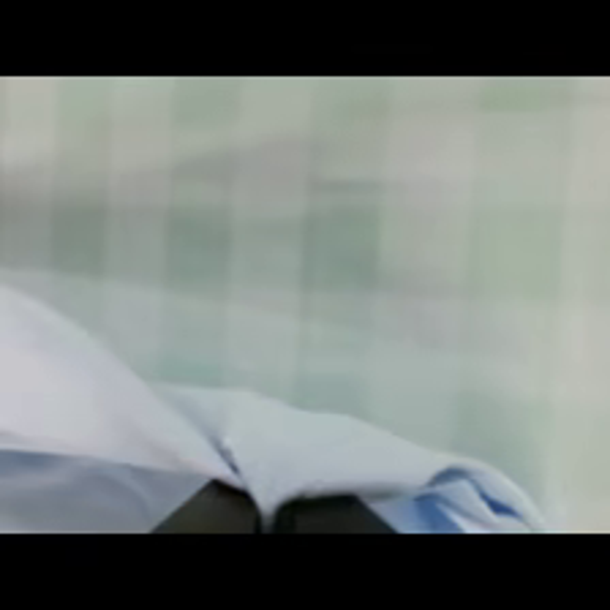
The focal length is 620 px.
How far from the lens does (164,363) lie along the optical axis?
35.3 centimetres

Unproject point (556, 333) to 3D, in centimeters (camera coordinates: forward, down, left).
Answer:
(27.9, -0.2, -13.0)

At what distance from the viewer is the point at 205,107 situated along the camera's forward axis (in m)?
0.342

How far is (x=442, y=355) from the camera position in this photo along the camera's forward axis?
11.70 inches

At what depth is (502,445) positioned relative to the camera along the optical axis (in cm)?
28.6

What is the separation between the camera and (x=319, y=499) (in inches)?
5.87

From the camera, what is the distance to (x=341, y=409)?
0.318m

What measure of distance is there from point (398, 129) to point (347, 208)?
4.5 centimetres

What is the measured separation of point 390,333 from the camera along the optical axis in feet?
1.006

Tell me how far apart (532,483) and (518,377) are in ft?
0.159

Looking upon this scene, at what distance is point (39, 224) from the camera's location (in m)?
0.376

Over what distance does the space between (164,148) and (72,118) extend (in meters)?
0.067

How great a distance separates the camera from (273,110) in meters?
0.331

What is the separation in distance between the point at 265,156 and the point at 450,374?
14.8cm

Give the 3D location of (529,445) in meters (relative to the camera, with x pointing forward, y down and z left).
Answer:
(0.282, 0.048, -0.119)

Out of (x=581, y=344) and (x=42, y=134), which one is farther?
(x=42, y=134)

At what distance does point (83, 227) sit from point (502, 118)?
0.237 meters

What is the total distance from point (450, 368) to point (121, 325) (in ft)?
0.610

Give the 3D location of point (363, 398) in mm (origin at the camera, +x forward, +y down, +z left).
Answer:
(311, 30, -49)
